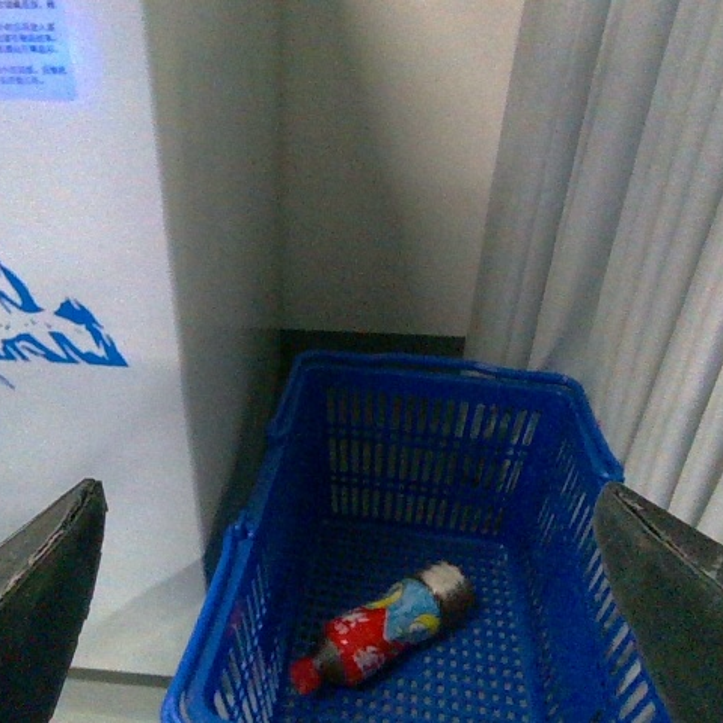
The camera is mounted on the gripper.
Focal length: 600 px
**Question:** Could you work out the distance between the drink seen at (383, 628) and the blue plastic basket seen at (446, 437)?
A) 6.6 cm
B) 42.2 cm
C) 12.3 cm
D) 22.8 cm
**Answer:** D

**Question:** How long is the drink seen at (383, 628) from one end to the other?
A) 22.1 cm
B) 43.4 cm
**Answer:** A

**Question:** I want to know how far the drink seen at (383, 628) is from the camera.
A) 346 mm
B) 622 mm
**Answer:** B

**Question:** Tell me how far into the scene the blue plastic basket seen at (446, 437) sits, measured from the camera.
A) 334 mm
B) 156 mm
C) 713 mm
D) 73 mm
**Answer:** C

